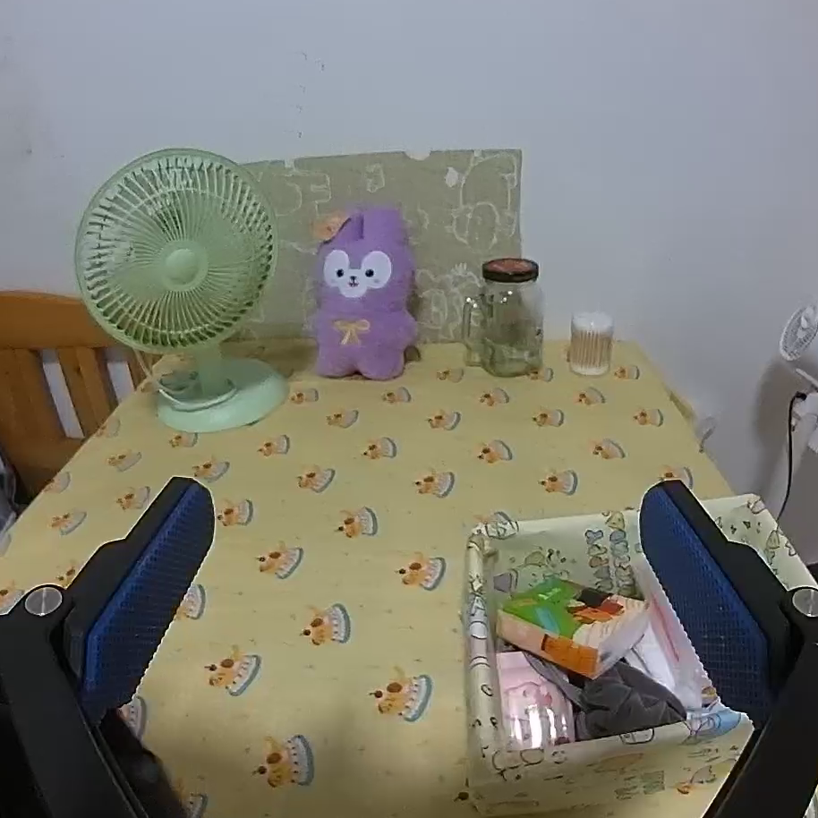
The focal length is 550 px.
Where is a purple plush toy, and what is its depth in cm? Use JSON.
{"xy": [362, 265], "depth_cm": 69.6}
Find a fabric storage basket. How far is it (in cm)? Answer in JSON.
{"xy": [591, 548], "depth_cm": 30.8}
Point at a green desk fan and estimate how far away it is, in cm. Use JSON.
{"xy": [178, 233], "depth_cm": 48.7}
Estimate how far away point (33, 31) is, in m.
0.635
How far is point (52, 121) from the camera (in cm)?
69.4
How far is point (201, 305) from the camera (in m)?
0.524
